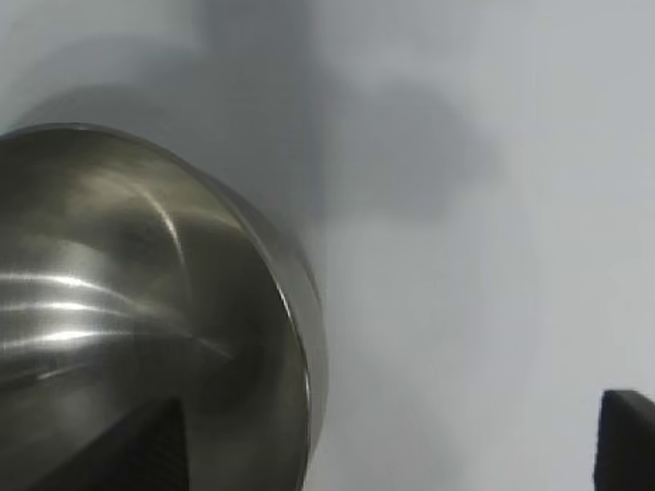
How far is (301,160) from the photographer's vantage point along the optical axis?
344 millimetres

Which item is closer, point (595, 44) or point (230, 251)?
point (595, 44)

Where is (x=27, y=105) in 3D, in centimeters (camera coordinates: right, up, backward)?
(-15.5, 7.3, -39.2)

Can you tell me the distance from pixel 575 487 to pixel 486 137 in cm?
15.7

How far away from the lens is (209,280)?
14.14 inches

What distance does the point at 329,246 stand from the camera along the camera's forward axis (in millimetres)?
341

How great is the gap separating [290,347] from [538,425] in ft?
0.391

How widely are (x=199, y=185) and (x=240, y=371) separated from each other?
93mm

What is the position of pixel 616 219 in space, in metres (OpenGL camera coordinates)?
(0.121, 0.011, -0.298)

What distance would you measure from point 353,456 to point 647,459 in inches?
10.04

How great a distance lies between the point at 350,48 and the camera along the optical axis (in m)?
0.334

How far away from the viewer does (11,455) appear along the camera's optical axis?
34.2 centimetres

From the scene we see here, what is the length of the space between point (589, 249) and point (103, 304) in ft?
0.775

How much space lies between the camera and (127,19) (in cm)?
37.1

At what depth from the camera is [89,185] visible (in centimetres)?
33.4

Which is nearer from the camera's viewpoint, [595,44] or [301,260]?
[595,44]

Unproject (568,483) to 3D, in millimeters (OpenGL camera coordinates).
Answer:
(105, -104, -308)

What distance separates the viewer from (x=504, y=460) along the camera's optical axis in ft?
1.040

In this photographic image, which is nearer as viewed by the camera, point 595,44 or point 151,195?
point 595,44

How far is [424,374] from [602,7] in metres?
0.175

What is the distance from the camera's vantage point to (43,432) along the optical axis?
1.162ft
